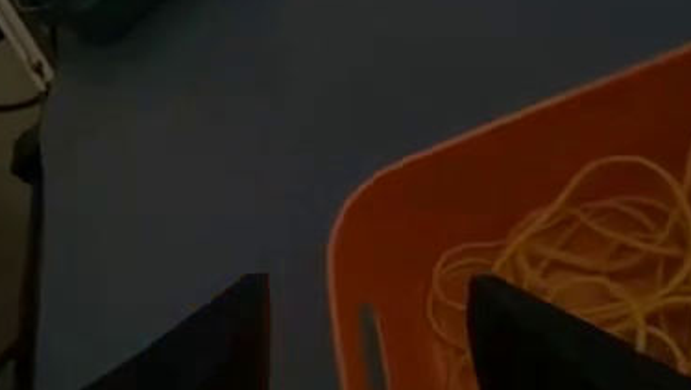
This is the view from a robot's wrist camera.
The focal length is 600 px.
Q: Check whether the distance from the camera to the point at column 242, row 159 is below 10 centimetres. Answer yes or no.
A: no
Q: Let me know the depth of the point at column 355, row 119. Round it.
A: 29 centimetres
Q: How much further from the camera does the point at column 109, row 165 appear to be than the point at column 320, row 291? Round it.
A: 11 centimetres
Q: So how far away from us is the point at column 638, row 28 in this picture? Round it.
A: 24 centimetres
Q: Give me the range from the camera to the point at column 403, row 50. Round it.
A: 30 centimetres
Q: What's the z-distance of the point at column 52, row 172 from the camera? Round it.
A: 40 centimetres
